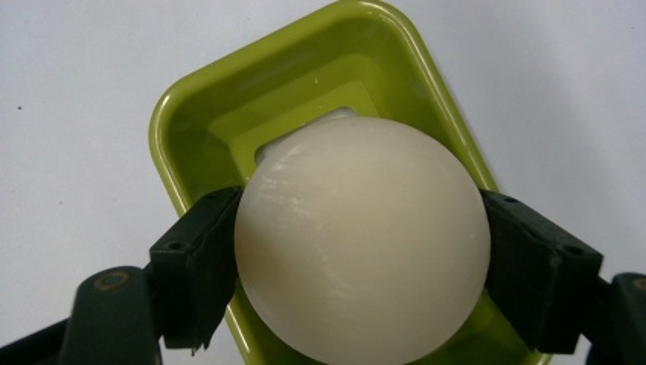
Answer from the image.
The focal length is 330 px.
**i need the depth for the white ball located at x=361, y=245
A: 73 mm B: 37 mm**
A

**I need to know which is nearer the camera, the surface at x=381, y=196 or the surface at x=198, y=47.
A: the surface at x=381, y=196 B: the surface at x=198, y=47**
A

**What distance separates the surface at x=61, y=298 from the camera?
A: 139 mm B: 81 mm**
A

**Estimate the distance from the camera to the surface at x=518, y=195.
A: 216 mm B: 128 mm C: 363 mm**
B

